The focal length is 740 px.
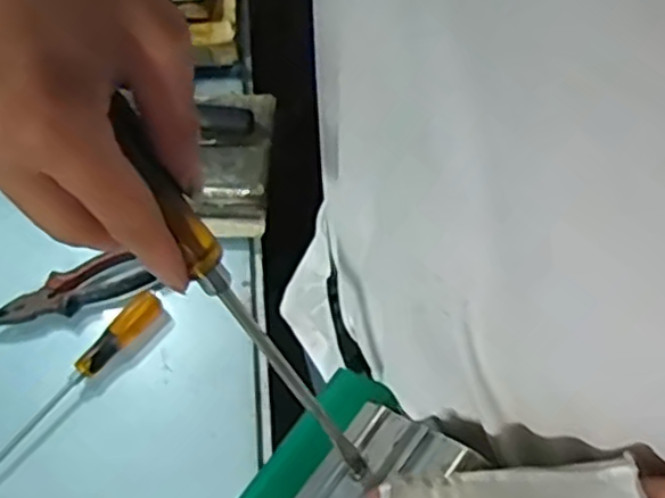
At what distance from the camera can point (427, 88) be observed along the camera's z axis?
268 millimetres

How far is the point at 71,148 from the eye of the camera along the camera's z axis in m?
0.23

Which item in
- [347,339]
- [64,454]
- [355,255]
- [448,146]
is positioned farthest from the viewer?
[64,454]

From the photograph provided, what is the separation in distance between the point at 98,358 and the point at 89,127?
22.14 inches

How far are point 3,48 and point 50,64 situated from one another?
13 millimetres

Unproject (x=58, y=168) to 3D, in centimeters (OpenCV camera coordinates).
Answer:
(-8.6, -2.5, 23.4)

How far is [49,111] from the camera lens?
219 mm

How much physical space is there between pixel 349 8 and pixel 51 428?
0.59 m

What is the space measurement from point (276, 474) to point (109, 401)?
1.283 feet

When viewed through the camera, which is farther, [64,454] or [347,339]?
[64,454]

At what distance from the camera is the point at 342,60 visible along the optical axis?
0.33 meters

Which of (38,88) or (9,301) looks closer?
(38,88)

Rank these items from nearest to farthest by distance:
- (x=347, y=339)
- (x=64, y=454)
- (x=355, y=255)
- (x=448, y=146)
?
1. (x=448, y=146)
2. (x=355, y=255)
3. (x=347, y=339)
4. (x=64, y=454)

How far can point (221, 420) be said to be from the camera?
0.74 meters

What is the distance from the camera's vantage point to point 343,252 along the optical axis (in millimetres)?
394

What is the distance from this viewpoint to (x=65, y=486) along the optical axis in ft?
2.35

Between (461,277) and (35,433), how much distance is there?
0.58 m

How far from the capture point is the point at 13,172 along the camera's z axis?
0.24 m

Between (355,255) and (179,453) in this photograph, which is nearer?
(355,255)

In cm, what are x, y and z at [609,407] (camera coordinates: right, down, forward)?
(11.3, 6.5, 29.9)

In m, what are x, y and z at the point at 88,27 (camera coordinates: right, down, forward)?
(-0.072, -0.065, 0.223)

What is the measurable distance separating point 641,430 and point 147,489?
53.7 cm

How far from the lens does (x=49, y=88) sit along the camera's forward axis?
0.22m
